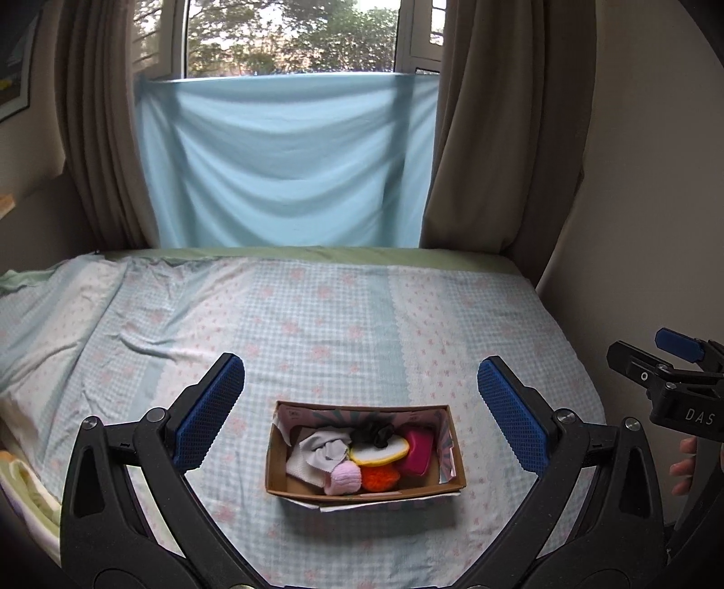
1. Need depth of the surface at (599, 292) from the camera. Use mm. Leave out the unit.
692
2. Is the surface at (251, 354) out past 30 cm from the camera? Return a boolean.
true
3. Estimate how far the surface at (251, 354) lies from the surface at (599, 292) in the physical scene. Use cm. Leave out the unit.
109.2
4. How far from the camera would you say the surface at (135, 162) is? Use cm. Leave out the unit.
72.7
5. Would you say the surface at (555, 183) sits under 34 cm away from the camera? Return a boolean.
false
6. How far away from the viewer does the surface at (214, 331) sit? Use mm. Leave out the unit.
656
